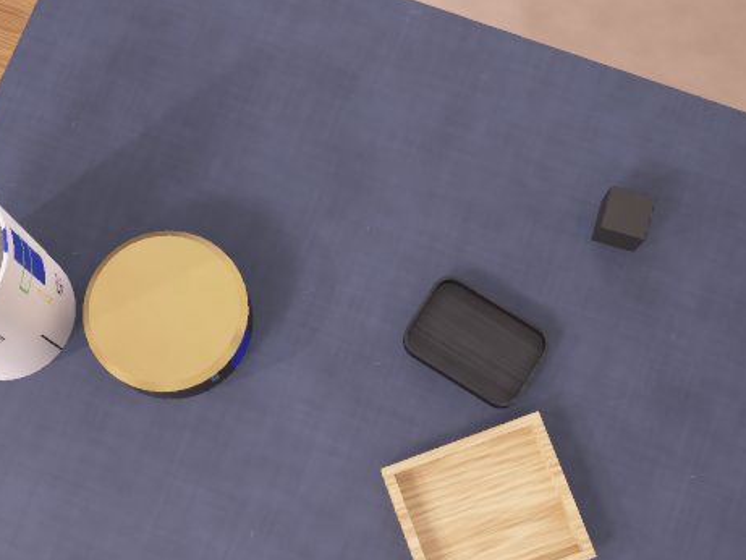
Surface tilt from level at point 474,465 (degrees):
0°
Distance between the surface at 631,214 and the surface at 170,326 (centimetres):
25 centimeters
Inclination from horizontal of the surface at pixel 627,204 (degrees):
0°
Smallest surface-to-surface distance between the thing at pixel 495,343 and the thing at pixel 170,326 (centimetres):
8 centimeters
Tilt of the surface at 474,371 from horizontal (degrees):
0°
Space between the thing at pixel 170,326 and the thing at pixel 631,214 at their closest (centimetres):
19 centimeters
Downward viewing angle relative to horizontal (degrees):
75°
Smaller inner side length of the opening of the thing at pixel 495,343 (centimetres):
4 centimeters
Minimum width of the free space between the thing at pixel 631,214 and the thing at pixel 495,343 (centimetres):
6 centimeters
